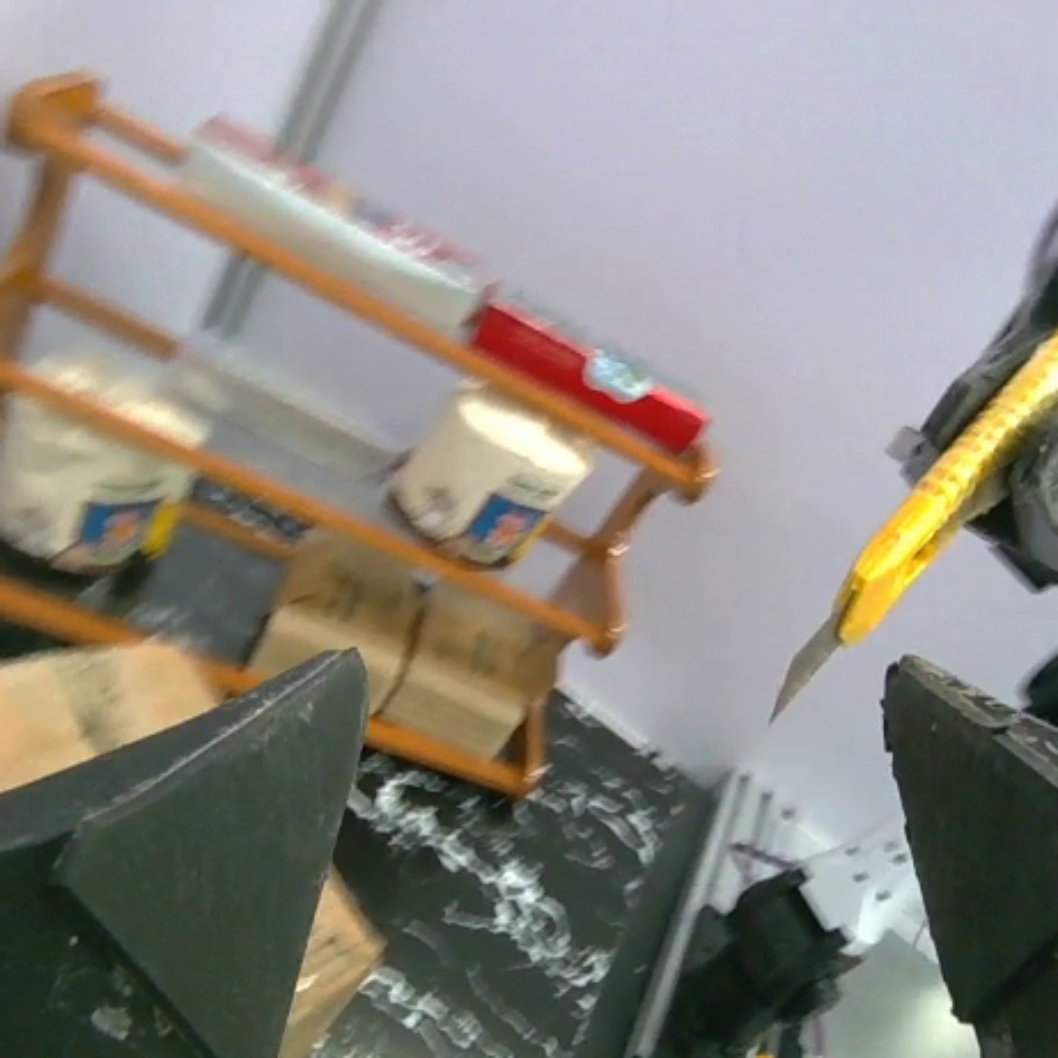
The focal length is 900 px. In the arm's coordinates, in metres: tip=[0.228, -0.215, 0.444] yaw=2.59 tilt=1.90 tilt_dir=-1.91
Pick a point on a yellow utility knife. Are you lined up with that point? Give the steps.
Yellow utility knife: pixel (994, 439)
Going straight down, the gripper lands: below the picture
Offset right in the picture ≈ 0.046 m
Offset up in the picture ≈ 0.039 m
Picture right, in the arm's axes = (cos(yaw), sin(yaw)) = (cos(2.59), sin(2.59)) = (-0.852, 0.524)
Picture up, in the arm's axes = (-sin(yaw), cos(yaw)) = (-0.524, -0.852)
Move = offset right · picture right + offset up · picture up = 0.046 · (-0.852, 0.524) + 0.039 · (-0.524, -0.852) = (-0.060, -0.009) m
New position = tip + move = (0.228, -0.215) + (-0.060, -0.009) = (0.168, -0.224) m
Length of the move = √((-0.060)² + (-0.009)²) = 0.061 m
Lined up (within 0.02 m)? 0.061 ≥ 0.02, so no
